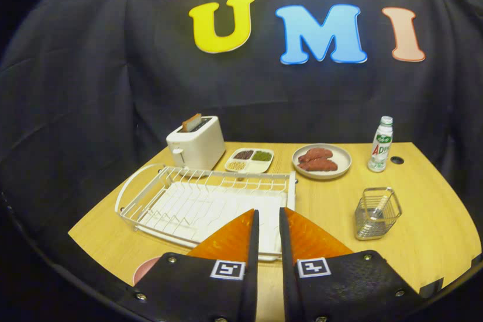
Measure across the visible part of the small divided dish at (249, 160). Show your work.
True span ≈ 16.2 cm
Edge pixels: (227, 159), (272, 161)
Span in the image = √((272 - 227)² + (161 - 159)²) = 45 px
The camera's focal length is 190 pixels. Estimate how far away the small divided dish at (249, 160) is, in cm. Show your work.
Distance = focal length · true span / span in the image = 190 · 16.2 / 45 = 68.4 cm
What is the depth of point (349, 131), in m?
0.813
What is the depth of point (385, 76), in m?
0.681
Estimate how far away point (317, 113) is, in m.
0.804
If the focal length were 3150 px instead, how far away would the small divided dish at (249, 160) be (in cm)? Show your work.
Distance = focal length · true span / span in the image = 3150 · 16.2 / 45 = 1134.0 cm
